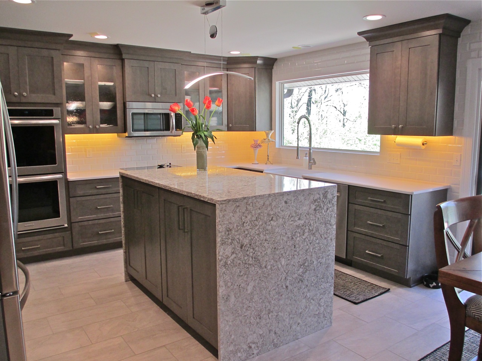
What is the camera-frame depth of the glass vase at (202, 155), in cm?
350.0
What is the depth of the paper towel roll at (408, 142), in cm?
388.3
